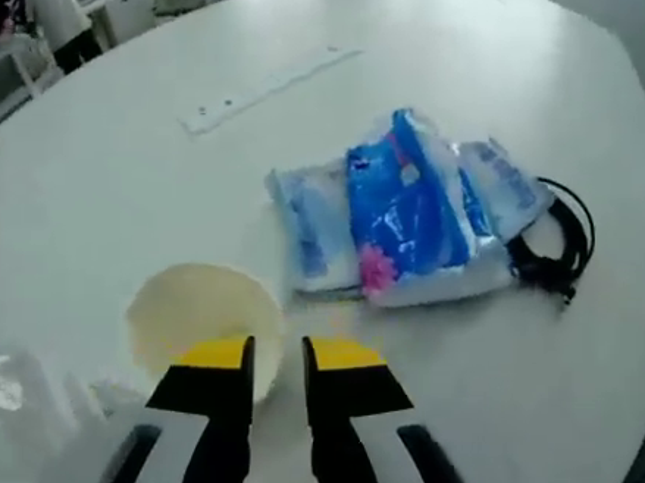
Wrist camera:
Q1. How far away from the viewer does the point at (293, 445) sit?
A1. 0.227 meters

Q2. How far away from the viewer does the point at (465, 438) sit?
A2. 0.217 meters

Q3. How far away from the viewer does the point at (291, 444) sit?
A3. 0.228 meters

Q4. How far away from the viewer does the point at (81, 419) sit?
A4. 0.208 meters

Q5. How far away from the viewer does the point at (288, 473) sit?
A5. 0.203 meters

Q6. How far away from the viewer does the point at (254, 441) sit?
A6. 0.229 meters

